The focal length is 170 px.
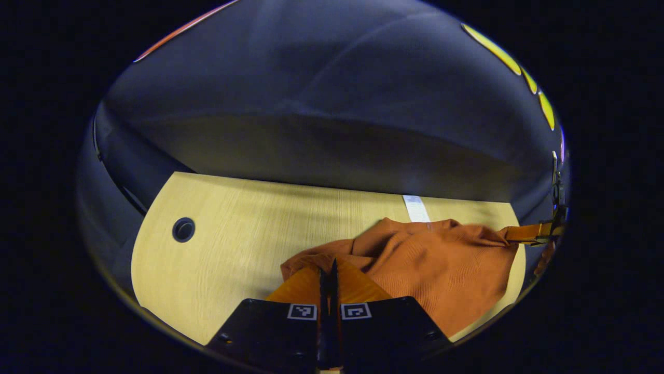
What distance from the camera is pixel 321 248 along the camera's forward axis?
18.5 cm

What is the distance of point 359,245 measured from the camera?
0.624 feet

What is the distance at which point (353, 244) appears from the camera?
0.192 m

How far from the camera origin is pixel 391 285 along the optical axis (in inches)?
5.76

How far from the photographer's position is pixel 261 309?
53 mm

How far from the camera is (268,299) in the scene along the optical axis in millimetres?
70

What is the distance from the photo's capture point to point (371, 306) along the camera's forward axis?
0.059 meters

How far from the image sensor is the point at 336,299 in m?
0.073
